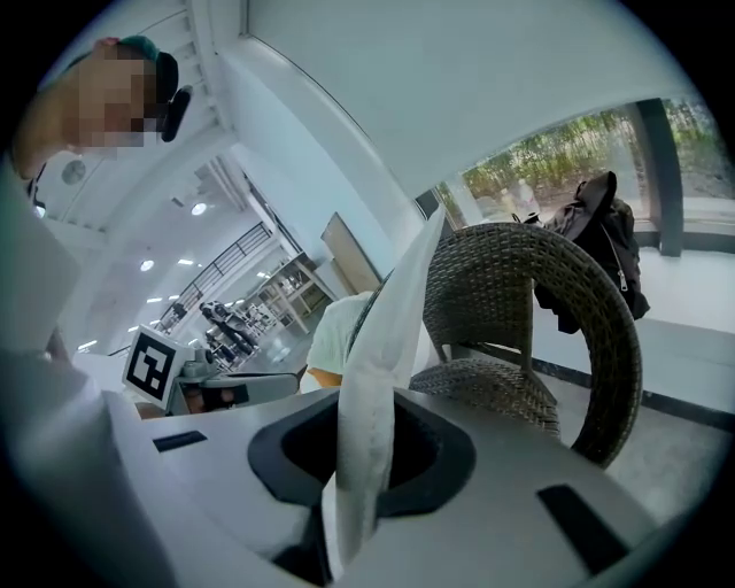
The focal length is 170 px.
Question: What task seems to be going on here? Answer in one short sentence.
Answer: A thin white tissue-like sheet is being handled, perhaps pulled from a dispenser.

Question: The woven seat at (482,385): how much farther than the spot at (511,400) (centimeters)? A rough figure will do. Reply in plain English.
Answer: About 8 centimetres.

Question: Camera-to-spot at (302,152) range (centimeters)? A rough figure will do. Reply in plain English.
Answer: The spot at (302,152) sits about 76 centimetres away.

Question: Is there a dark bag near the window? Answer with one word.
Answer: Yes

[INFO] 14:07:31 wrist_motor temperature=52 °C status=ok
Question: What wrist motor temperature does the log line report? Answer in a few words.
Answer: 52 °C

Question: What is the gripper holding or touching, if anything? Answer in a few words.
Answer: A thin white tissue-like sheet

